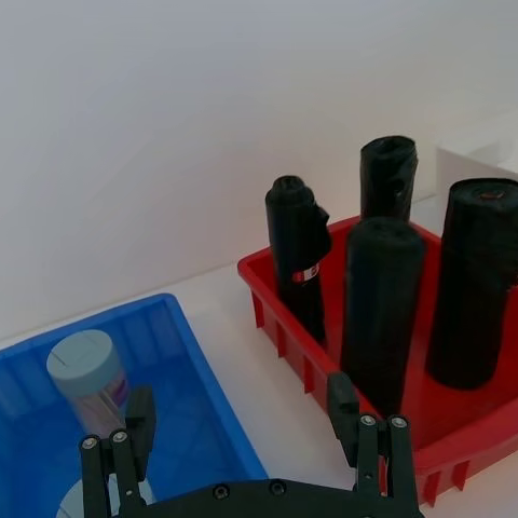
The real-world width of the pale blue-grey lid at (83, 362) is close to 5 cm.
